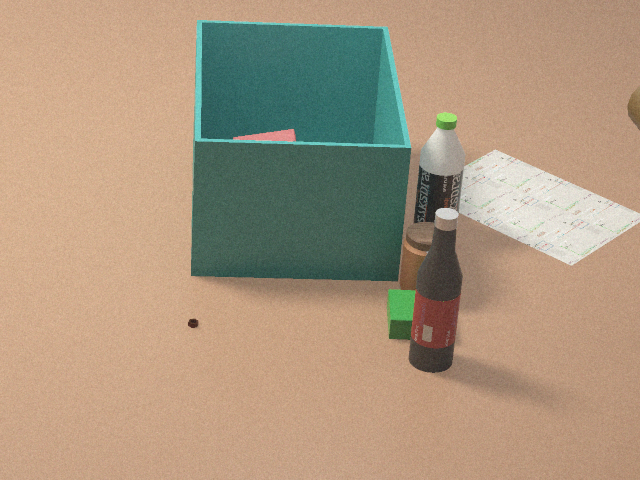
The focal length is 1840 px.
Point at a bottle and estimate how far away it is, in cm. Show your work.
Position in the image: (440, 171)
Edges: (419, 167), (463, 171)
Apparent span = √((463 - 419)² + (171 - 167)²) = 44 px
Physical span ≈ 6.6 cm
Depth = focal length · physical span / apparent span = 1840 · 6.6 / 44 = 276.0 cm
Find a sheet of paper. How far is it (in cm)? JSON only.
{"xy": [540, 208], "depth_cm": 287.9}
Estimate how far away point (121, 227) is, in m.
2.752
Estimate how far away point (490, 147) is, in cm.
304.3
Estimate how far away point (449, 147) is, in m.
2.697
